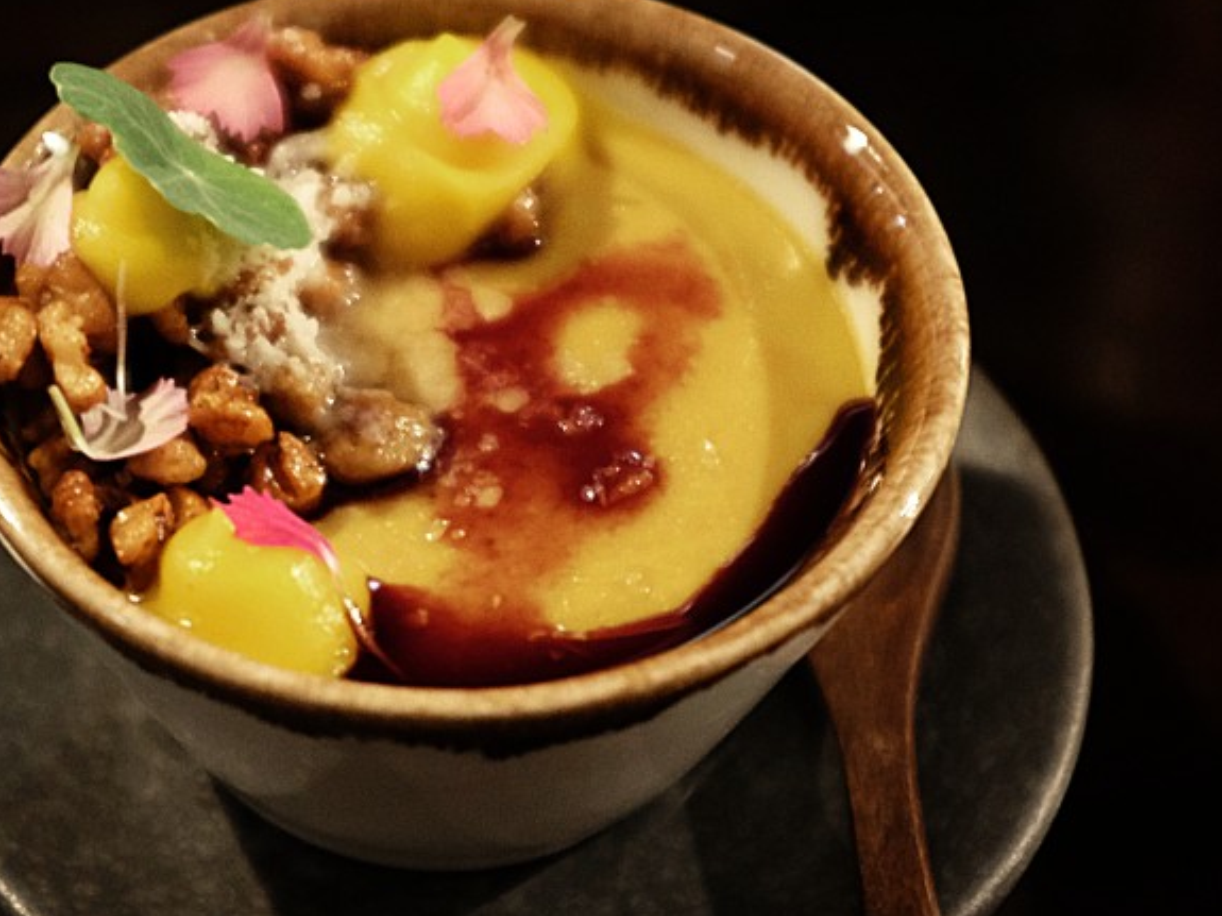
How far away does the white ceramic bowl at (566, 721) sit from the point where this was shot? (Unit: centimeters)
30.1 centimeters
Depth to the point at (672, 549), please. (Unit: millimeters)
337 millimeters
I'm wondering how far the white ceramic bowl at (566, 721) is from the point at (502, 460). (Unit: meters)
0.053 meters
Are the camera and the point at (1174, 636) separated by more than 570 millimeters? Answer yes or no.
no
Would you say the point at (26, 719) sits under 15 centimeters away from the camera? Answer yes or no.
no
